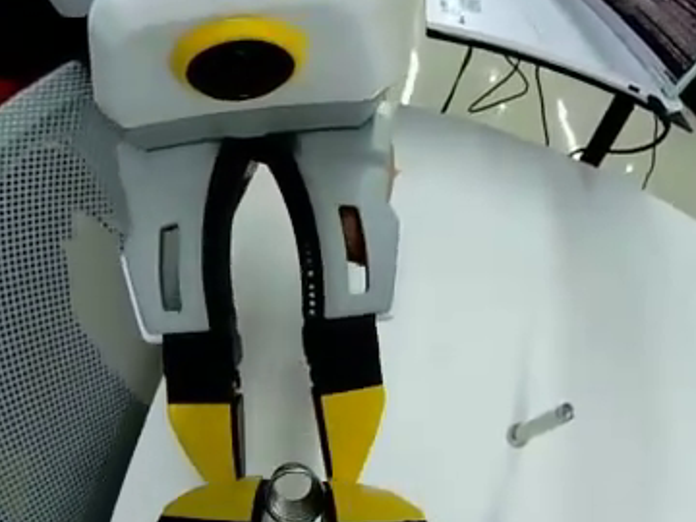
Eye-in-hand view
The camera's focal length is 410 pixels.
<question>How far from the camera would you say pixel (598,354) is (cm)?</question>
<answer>Around 28.6 centimeters</answer>
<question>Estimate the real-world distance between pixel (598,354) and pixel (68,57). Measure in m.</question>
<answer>Around 0.419 meters</answer>
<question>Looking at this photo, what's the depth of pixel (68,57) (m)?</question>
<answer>Around 0.166 meters</answer>
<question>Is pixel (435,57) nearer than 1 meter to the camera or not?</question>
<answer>Nope</answer>
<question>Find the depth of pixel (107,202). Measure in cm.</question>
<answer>Around 21.5 centimeters</answer>
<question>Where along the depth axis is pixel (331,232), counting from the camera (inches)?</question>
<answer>Around 4.9 inches</answer>
